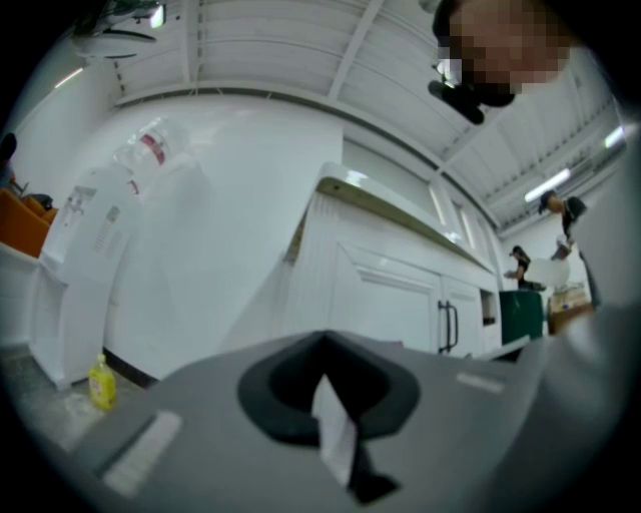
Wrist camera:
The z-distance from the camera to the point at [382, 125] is 145 centimeters.
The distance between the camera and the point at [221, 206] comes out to 66 centimeters.
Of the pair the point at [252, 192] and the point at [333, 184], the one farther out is the point at [252, 192].
